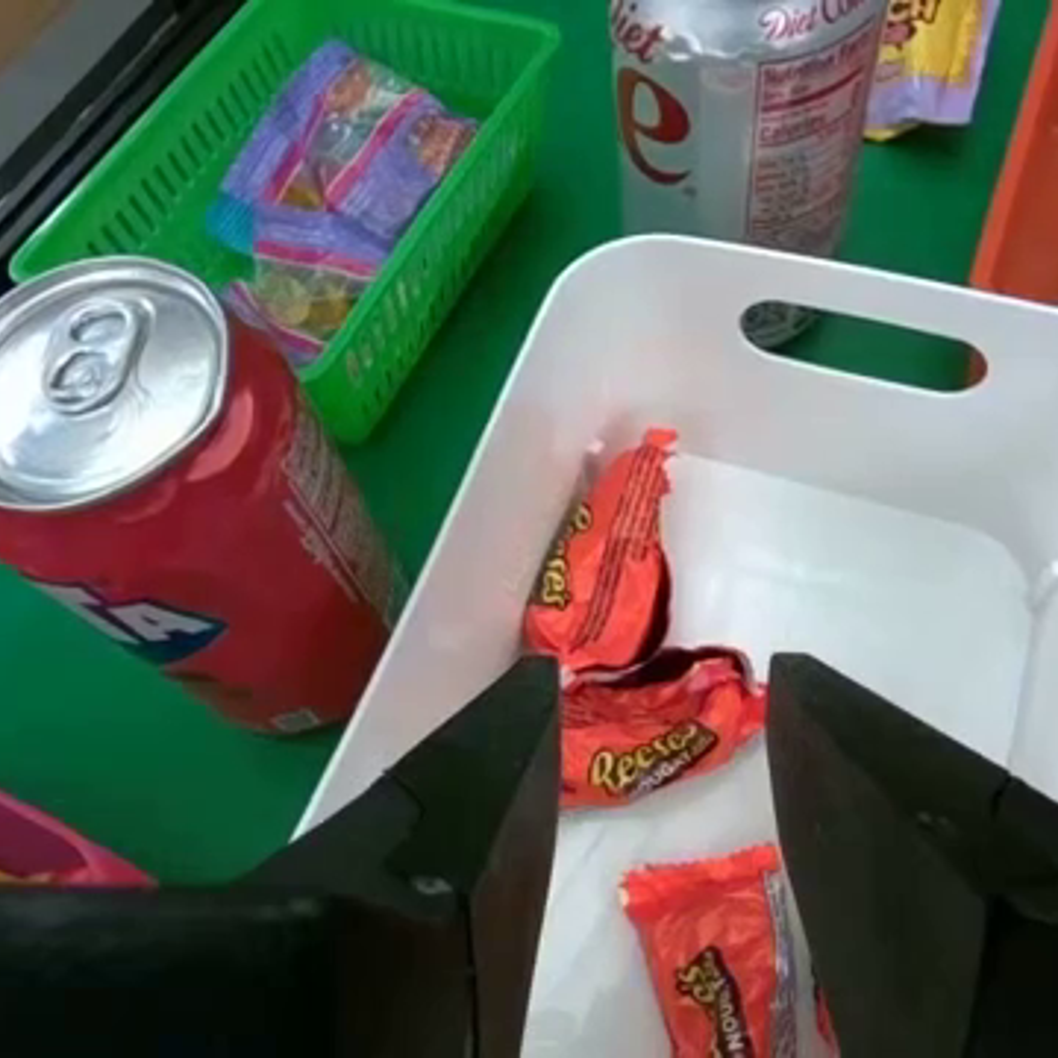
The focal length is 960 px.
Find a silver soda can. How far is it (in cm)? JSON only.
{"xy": [742, 72], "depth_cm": 20.8}
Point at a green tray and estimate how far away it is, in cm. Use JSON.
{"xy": [471, 54], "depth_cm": 31.6}
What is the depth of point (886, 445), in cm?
24.6
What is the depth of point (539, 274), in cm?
32.6
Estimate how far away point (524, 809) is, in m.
0.07
